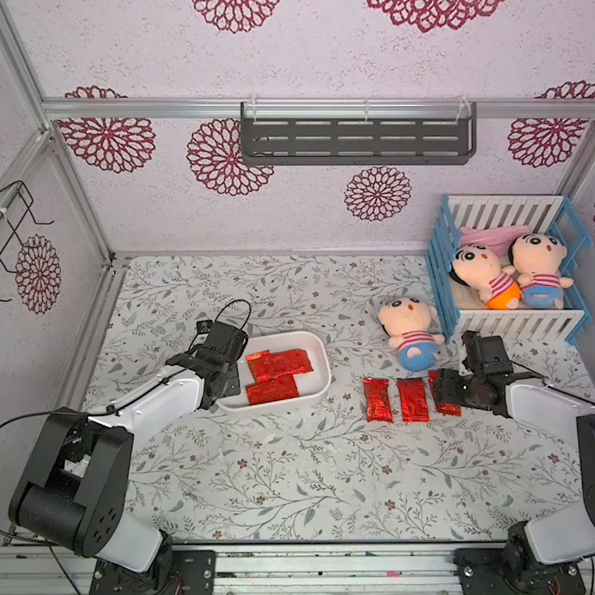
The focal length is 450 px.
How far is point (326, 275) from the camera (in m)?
1.193
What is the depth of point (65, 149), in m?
1.021
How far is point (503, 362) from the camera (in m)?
0.759
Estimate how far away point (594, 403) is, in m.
0.540
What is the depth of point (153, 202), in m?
1.152
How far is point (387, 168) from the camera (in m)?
1.097
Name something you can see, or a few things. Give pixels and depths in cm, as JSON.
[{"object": "pink blanket", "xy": [499, 240], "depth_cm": 111.7}, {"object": "plush doll orange shorts", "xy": [479, 268], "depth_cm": 103.0}, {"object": "aluminium base rail", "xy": [3, 575], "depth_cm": 76.5}, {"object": "plush doll blue shorts crib", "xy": [537, 258], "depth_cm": 102.0}, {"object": "blue white toy crib", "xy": [503, 267], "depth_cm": 105.4}]
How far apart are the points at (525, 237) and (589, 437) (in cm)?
64.6
